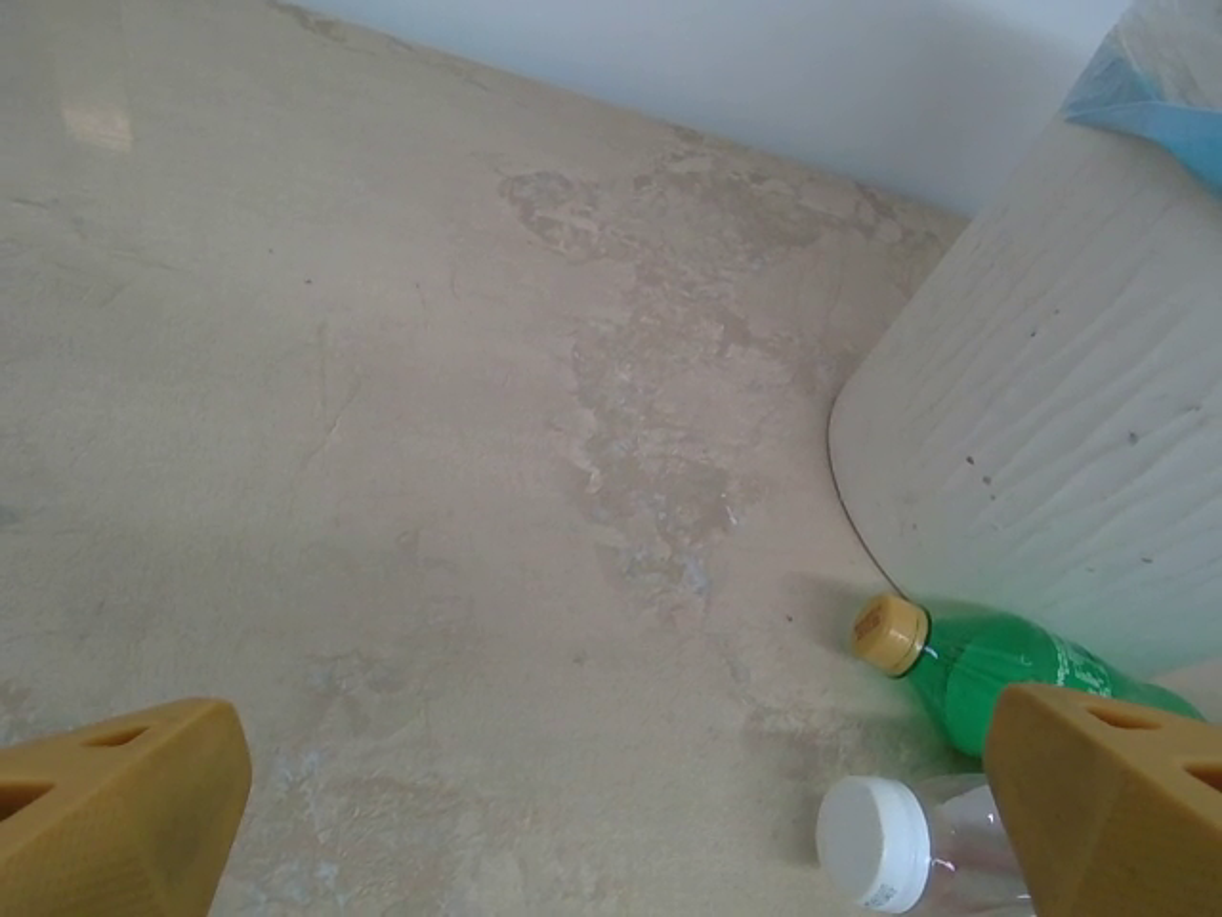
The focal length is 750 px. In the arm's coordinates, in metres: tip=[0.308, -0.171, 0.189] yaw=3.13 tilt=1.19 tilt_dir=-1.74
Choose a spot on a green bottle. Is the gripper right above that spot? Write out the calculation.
Green bottle: pixel (1012, 667)
Where the gripper would land: below the picture
Error right in the picture ≈ 0.216 m
Error up in the picture ≈ 0.092 m
Picture right, in the arm's axes = (cos(yaw), sin(yaw)) = (cos(3.13), sin(3.13)) = (-1.000, 0.012)
Picture up, in the arm's axes = (-sin(yaw), cos(yaw)) = (-0.012, -1.000)
Move = error right × picture right + error up × picture up = 0.216 × (-1.000, 0.012) + 0.092 × (-0.012, -1.000) = (-0.217, -0.089) m
Target = tip + move = (0.308, -0.171) + (-0.217, -0.089) = (0.091, -0.260) m
Length of the move = √((-0.217)² + (-0.089)²) = 0.235 m
Lined up (within 0.02 m)? 0.235 ≥ 0.02, so no
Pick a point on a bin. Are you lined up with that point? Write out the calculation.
Bin: pixel (1072, 442)
Where the gripper would land: below the picture
Error right in the picture ≈ 0.205 m
Error up in the picture ≈ 0.150 m
Picture right, in the arm's axes = (cos(yaw), sin(yaw)) = (cos(3.13), sin(3.13)) = (-1.000, 0.012)
Picture up, in the arm's axes = (-sin(yaw), cos(yaw)) = (-0.012, -1.000)
Move = error right × picture right + error up × picture up = 0.205 × (-1.000, 0.012) + 0.150 × (-0.012, -1.000) = (-0.207, -0.148) m
Target = tip + move = (0.308, -0.171) + (-0.207, -0.148) = (0.101, -0.319) m
Length of the move = √((-0.207)² + (-0.148)²) = 0.254 m
Lined up (within 0.02 m)? 0.254 ≥ 0.02, so no
